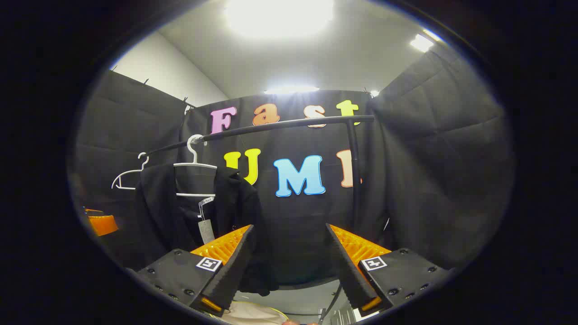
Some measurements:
The estimated depth of the point at [256, 150] from the camera is 103.2 centimeters.
Between the point at [179, 164] and the point at [196, 109], the one more in the foreground is the point at [179, 164].
The range from the camera to the point at [374, 182] is 91.4 centimeters.
